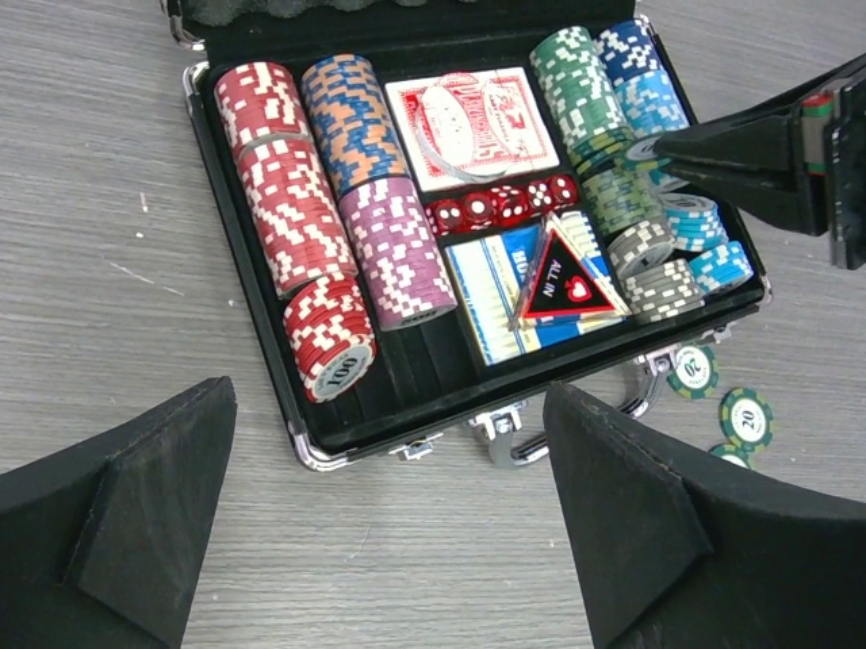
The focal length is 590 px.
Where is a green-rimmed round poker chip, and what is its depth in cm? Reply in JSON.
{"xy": [746, 411], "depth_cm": 36.4}
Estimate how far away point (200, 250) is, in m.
0.296
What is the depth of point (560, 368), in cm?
30.0
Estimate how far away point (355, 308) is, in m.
0.267
